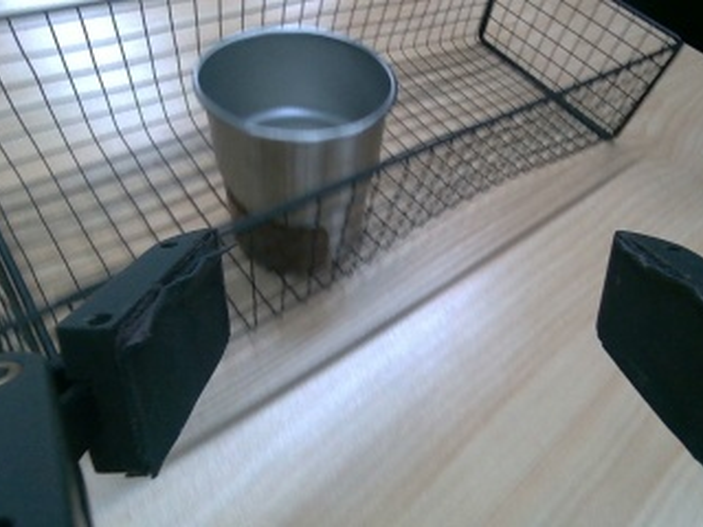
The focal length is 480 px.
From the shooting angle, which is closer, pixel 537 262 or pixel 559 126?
pixel 537 262

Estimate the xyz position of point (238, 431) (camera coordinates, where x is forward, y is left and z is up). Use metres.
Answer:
(0.190, 0.044, -0.066)

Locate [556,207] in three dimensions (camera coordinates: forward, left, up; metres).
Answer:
(0.285, -0.127, 0.035)

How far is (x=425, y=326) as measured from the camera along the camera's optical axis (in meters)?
0.227

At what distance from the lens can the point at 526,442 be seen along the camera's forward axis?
0.199 metres

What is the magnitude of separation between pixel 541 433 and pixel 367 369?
0.080 metres

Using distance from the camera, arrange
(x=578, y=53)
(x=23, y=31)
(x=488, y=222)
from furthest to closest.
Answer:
(x=578, y=53), (x=23, y=31), (x=488, y=222)

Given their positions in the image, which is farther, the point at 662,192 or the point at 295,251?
the point at 662,192

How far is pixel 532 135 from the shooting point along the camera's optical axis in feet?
1.068

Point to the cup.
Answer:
(295, 132)

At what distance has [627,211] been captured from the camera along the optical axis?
0.955ft

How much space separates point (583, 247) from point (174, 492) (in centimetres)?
23.9

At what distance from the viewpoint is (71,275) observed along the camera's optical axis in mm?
221

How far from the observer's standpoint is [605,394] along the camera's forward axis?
8.48 inches

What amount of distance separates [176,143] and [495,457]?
23.4 centimetres

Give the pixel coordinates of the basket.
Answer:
(578,55)

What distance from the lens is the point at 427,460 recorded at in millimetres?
190

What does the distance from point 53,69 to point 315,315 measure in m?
0.237

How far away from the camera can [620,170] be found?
31.5 cm
